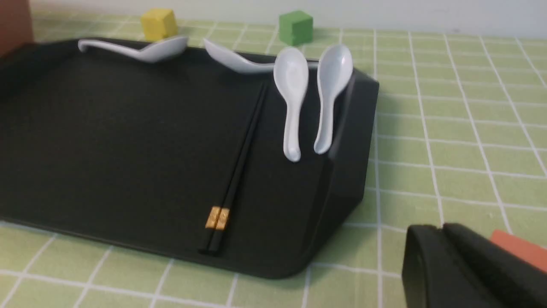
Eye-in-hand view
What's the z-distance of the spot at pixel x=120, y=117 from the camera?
Somewhere near 16.1in.
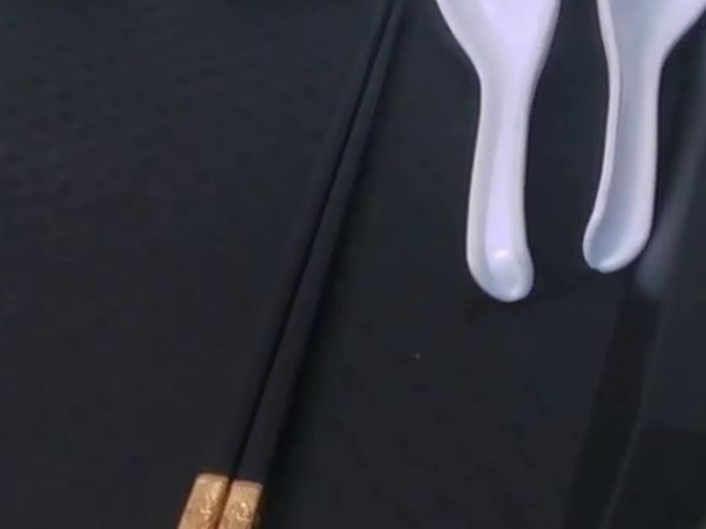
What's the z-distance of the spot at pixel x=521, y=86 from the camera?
Somewhere near 15.6in.
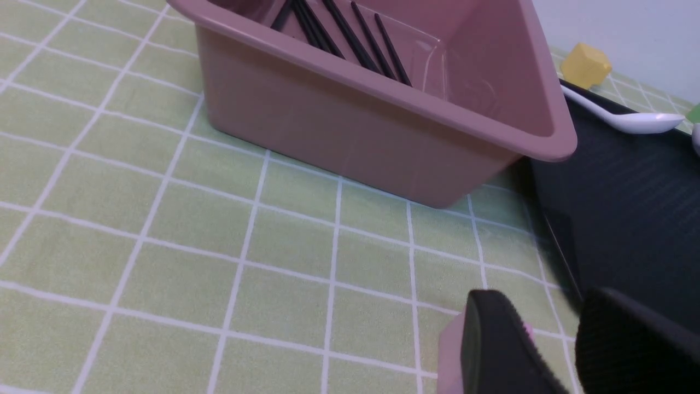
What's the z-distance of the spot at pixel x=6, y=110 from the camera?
Somewhere near 9.8in.
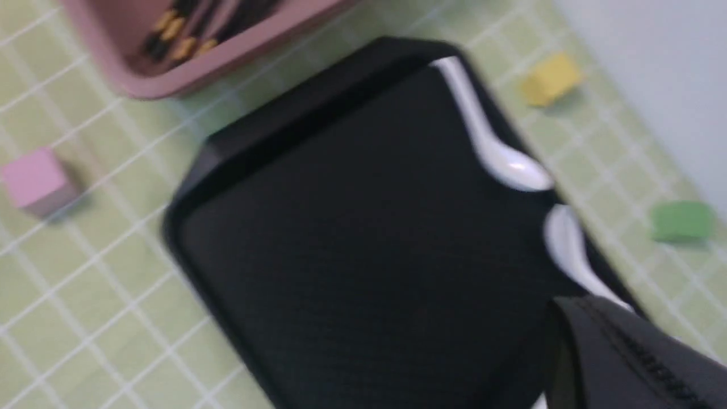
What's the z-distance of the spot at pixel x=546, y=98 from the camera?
Somewhere near 19.1in.
